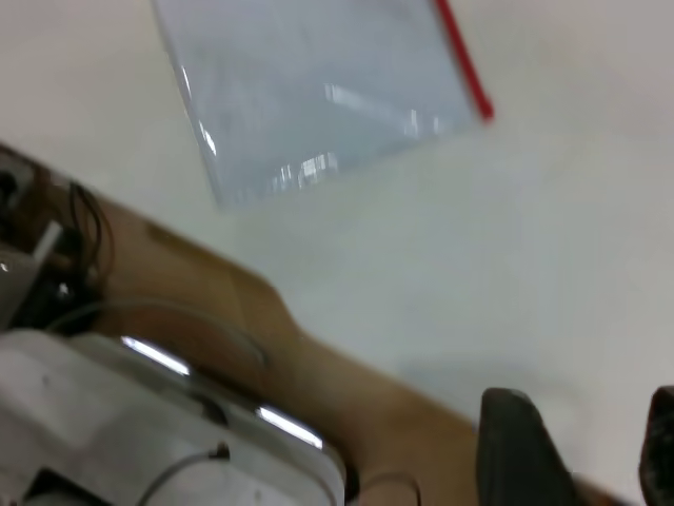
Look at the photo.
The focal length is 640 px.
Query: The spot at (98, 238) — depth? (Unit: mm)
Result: Approximately 1439 millimeters.
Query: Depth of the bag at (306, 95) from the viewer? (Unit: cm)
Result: 53.4 centimeters or so.
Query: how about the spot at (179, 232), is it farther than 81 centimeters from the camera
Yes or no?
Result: no
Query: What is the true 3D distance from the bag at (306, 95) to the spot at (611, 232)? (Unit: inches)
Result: About 10.5 inches.
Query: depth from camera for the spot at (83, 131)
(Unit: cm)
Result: It's 55.0 centimeters away.
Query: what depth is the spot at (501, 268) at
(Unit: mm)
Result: That's 505 millimeters.
